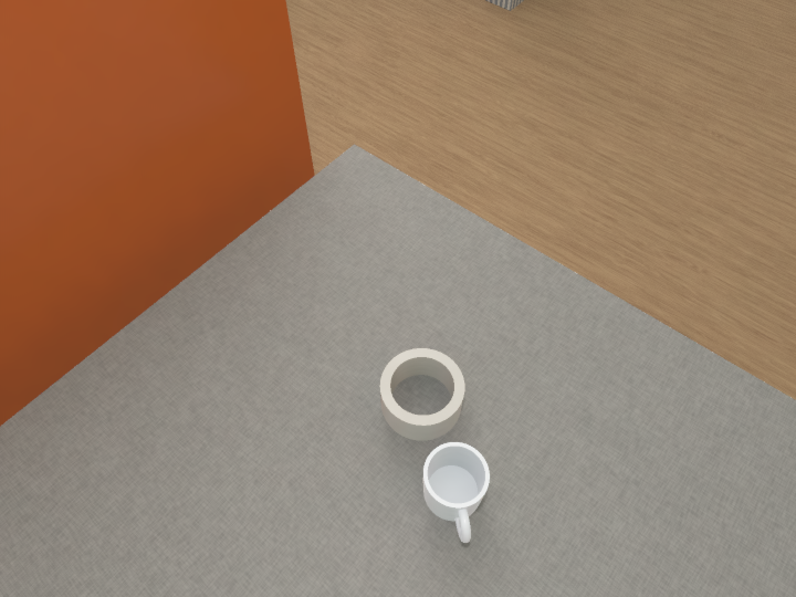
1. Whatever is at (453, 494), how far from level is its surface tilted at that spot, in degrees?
0 deg
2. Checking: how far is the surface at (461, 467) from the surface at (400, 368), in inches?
5 inches
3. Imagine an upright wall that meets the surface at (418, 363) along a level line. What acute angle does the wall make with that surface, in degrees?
1 deg
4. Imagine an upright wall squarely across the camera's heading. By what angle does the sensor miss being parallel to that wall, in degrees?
56 deg
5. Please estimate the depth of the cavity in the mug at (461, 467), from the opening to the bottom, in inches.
2 inches
